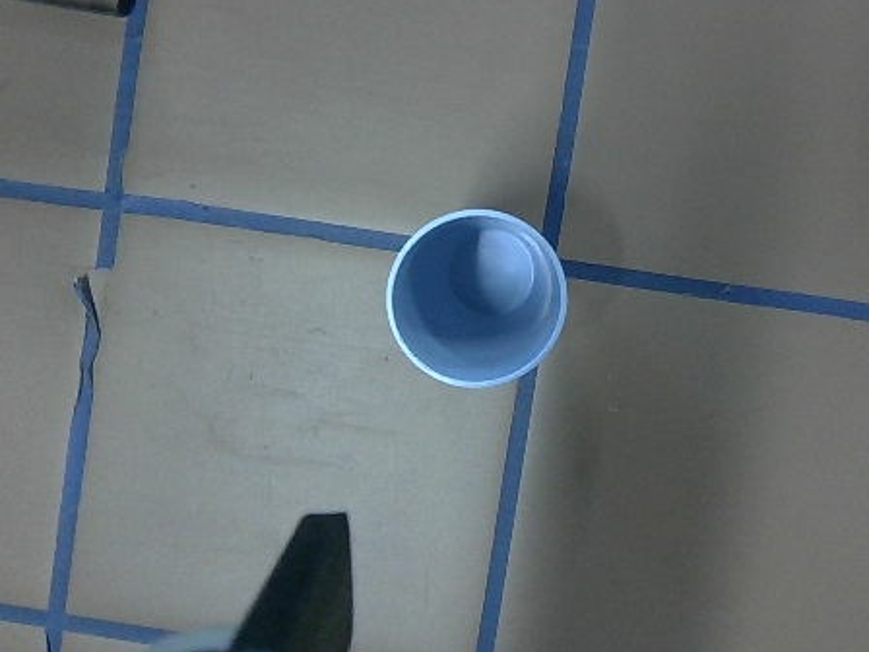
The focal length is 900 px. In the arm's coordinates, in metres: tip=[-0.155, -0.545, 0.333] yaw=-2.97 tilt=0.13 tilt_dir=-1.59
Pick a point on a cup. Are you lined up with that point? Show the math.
Cup: pixel (476, 282)
Going straight down, the gripper lands at: (561, 326)
Offset right in the image: about -0.046 m
Offset up in the image: about 0.025 m
Image right, in the arm's axes = (cos(yaw), sin(yaw)) = (cos(-2.97), sin(-2.97)) = (-0.985, -0.171)
Image up, in the arm's axes = (-sin(yaw), cos(yaw)) = (0.171, -0.985)
Move = offset right * image right + offset up * image up = -0.046 * (-0.985, -0.171) + 0.025 * (0.171, -0.985) = (0.050, -0.017) m
Goal = tip + move = (-0.155, -0.545) + (0.050, -0.017) = (-0.105, -0.562) m
Length of the move = sqrt(0.050^2 + (-0.017)^2) = 0.053 m
Lined up (within 0.02 m)? 0.053 >= 0.02, so no
